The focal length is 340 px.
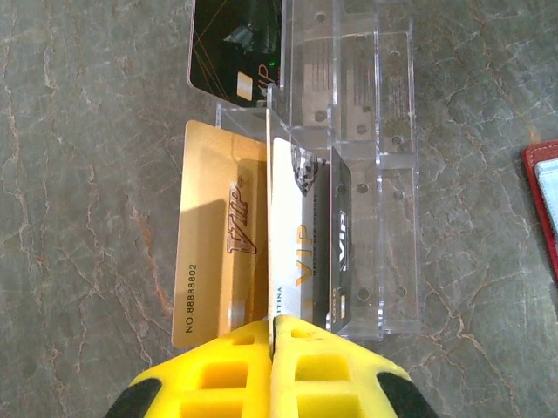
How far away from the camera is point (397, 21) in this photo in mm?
241

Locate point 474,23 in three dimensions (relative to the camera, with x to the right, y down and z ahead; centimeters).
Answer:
(13.7, -12.7, 23.2)

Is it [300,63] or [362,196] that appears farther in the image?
[300,63]

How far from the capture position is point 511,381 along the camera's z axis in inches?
7.76

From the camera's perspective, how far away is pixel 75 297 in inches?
9.79

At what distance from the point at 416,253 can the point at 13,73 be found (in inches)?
13.82

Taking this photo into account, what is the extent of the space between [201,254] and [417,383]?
156mm

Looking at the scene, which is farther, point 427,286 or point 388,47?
point 388,47

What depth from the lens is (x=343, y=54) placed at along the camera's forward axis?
0.243 m

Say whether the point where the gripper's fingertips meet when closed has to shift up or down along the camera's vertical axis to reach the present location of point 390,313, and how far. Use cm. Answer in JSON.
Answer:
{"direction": "down", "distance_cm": 3.0}

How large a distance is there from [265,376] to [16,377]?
0.905 ft

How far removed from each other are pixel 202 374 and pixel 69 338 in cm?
22.7

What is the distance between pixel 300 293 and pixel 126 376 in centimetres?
16.8

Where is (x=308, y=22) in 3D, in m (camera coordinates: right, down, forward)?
(0.025, -0.139, 0.252)

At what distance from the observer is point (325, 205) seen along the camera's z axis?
0.168m

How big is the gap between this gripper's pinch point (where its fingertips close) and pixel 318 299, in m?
0.064

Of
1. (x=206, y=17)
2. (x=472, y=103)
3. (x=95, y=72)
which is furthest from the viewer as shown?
(x=95, y=72)

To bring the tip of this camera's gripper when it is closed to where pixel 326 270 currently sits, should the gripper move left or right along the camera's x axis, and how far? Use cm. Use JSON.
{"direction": "right", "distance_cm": 2.4}

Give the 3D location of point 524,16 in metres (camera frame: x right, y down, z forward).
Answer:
(0.167, -0.130, 0.228)

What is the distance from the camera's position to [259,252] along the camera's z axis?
0.462 ft

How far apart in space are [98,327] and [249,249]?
16.9cm

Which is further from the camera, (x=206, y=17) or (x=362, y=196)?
(x=362, y=196)

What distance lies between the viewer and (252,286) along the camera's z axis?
0.138 m

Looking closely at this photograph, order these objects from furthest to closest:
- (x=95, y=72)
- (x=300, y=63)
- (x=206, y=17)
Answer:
1. (x=95, y=72)
2. (x=300, y=63)
3. (x=206, y=17)

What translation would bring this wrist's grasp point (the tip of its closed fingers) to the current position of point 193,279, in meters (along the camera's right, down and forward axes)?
(-0.031, -0.009, 0.031)

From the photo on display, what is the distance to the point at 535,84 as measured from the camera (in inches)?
8.65

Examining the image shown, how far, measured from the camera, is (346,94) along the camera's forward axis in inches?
9.36
